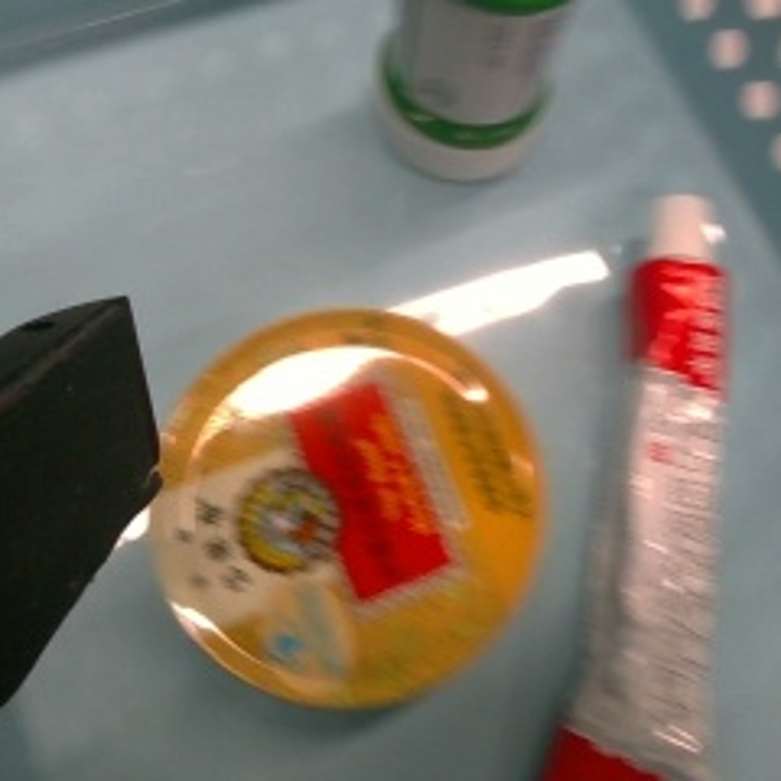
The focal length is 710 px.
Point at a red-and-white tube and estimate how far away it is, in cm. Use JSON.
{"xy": [671, 489], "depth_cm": 13.7}
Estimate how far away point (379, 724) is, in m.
0.135
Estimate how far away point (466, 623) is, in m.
0.121
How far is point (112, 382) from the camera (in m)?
0.078
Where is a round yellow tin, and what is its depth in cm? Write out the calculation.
Pixel: (353, 509)
Opposite edges: (346, 310), (346, 704)
Size in the image = 704 − 310 = 394 px
True size ≈ 6.9 cm
Depth = focal length × true size / size in the image = 710 × 6.9 / 394 = 12.4 cm
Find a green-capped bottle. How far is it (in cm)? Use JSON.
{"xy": [473, 79], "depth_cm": 13.9}
